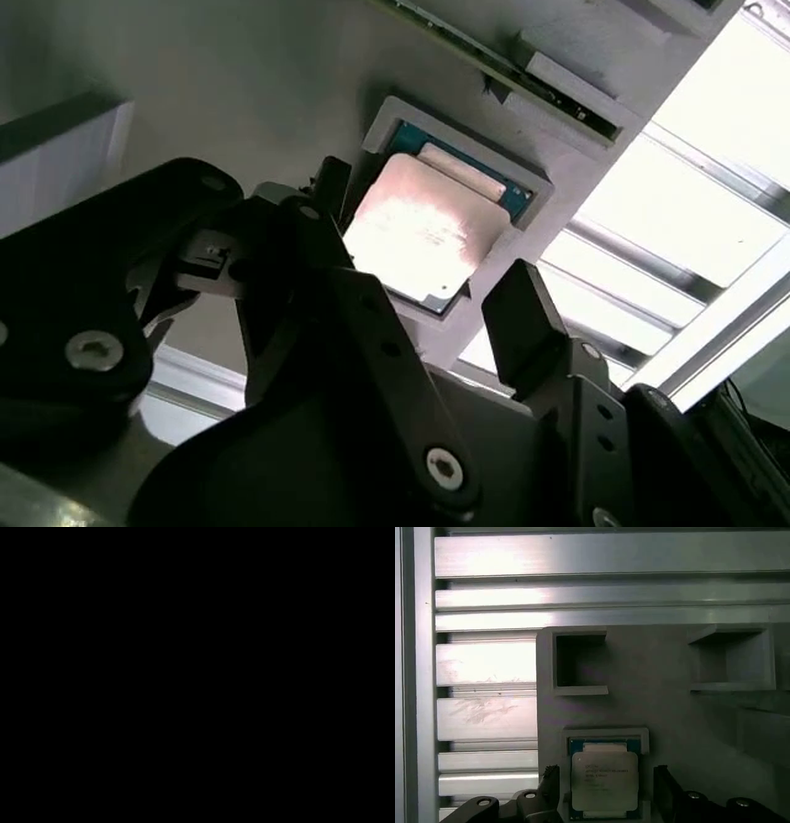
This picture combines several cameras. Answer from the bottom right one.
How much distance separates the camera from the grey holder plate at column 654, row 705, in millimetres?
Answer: I'd estimate 173 mm.
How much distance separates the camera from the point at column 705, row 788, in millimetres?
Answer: I'd estimate 172 mm.
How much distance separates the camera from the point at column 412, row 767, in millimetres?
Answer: I'd estimate 176 mm.
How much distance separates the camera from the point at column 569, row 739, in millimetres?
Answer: I'd estimate 160 mm.
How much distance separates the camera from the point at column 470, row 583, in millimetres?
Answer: I'd estimate 182 mm.
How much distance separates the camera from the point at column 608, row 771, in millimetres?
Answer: I'd estimate 156 mm.
